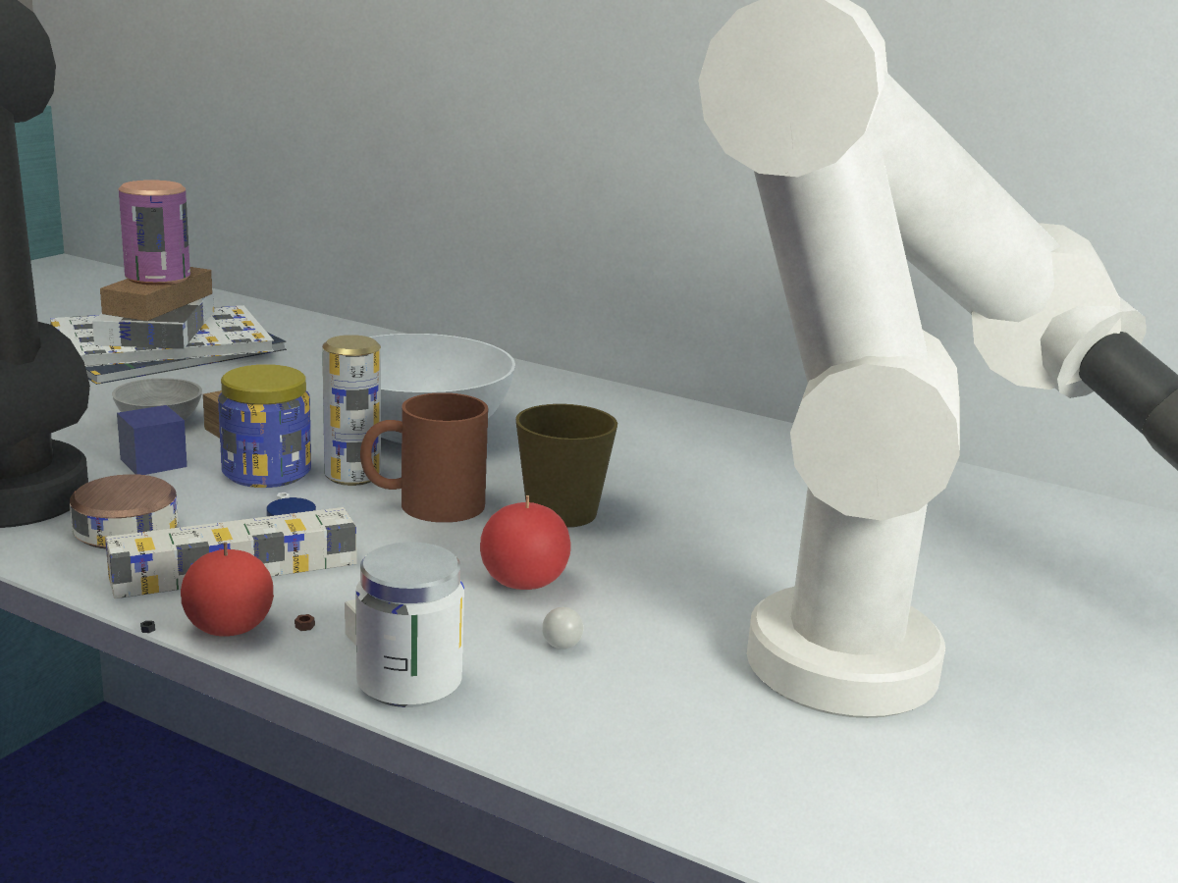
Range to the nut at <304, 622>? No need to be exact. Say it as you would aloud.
thirty-eight inches
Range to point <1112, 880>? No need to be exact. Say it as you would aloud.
thirty inches
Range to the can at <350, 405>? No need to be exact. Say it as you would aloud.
forty-seven inches
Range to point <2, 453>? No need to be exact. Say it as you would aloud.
forty-three inches
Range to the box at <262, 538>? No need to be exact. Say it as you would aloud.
forty inches
